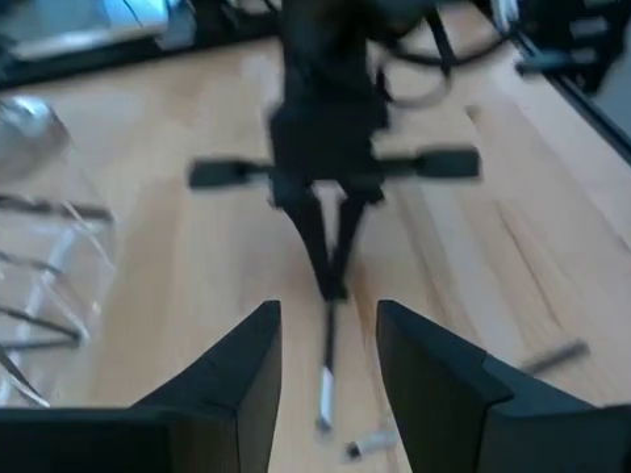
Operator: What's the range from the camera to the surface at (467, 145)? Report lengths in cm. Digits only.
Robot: 39.9
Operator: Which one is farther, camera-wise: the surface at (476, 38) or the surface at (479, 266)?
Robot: surface at (476, 38)
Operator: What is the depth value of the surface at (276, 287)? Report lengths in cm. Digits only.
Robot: 31.4
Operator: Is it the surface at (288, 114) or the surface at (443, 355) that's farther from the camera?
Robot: surface at (288, 114)
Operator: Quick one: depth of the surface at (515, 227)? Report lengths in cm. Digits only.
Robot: 32.8
